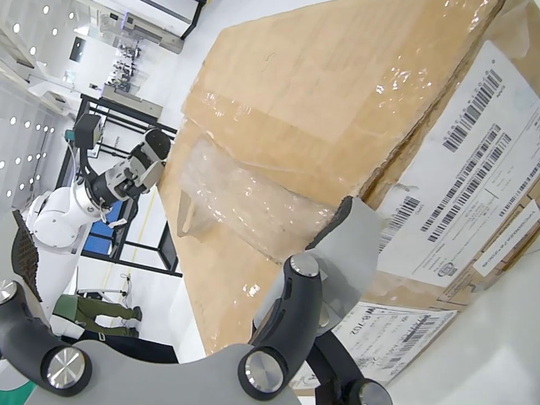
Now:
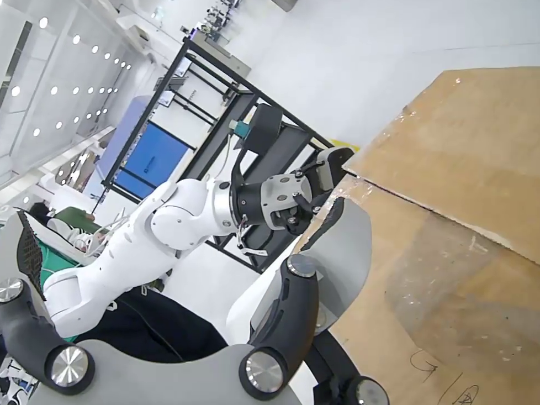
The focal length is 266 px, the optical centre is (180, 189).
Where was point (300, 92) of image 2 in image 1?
hidden
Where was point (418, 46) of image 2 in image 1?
hidden
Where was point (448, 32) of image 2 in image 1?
hidden
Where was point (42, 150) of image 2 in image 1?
out of view
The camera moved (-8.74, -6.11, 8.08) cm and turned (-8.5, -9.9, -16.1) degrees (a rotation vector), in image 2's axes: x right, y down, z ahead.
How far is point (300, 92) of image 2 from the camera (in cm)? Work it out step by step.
Match in image 1: hidden, so can't triangulate
Estimated depth ≈ 222.5 cm
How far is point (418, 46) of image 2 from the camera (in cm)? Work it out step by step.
Match in image 1: hidden, so can't triangulate
Estimated depth ≈ 127.0 cm
